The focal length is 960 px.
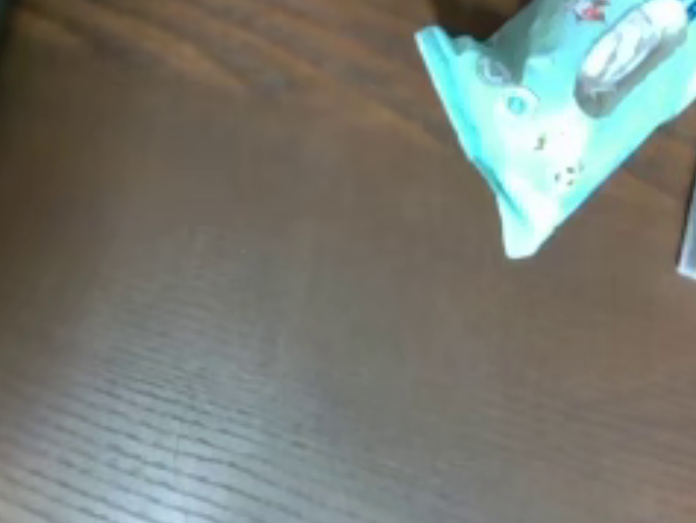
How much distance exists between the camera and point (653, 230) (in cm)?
34.4

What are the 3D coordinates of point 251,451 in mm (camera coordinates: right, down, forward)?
(-36, 69, 351)

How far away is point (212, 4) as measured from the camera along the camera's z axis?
1.122 ft

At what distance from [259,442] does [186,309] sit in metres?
0.055

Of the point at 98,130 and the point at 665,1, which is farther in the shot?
the point at 98,130

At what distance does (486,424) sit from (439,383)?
0.074 feet

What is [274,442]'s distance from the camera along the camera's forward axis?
0.351 meters

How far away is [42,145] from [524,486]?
0.215 meters

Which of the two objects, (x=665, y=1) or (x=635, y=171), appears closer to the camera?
(x=665, y=1)

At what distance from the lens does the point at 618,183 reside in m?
0.343

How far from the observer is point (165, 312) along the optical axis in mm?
348

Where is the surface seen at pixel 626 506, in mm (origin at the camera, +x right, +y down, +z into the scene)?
(99, 88, 350)

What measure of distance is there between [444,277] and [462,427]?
55mm

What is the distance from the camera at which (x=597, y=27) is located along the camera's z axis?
301mm

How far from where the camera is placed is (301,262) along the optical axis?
1.137 ft

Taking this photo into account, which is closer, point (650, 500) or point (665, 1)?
point (665, 1)

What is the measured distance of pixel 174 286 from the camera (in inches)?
13.69

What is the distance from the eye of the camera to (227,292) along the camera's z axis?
1.140 ft

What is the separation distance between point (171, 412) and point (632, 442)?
6.57 inches

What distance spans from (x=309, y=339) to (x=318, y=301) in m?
0.014

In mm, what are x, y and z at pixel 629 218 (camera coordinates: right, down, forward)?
(99, -15, 344)
